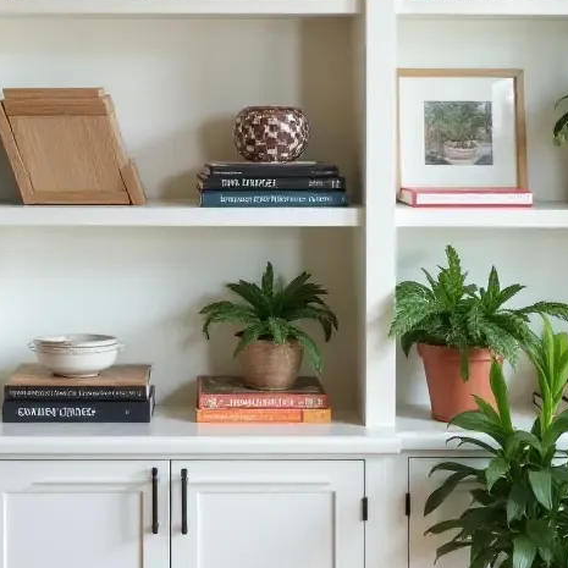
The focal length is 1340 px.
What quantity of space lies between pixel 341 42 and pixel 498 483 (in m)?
1.12

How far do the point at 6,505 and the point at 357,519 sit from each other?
76cm

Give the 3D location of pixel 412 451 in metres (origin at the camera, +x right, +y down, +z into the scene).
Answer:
(0.28, 0.37, 3.04)

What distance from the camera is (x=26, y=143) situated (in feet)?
9.93

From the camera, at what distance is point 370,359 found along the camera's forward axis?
3.05m

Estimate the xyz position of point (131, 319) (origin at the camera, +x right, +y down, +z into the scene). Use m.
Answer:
(-0.38, 0.09, 3.31)

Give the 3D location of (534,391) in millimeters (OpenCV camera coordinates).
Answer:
(611, 262, 3381)

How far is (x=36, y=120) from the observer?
3017mm

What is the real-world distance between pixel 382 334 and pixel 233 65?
0.77 metres

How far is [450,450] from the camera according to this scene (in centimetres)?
303

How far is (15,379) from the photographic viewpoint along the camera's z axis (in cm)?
305

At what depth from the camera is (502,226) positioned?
10.1ft

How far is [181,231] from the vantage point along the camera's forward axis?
3301 mm

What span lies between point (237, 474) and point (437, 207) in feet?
2.48

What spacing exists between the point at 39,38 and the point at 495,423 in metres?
1.41

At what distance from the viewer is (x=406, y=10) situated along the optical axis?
3040 millimetres

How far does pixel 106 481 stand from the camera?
2.92 meters

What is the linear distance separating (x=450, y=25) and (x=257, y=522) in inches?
50.8
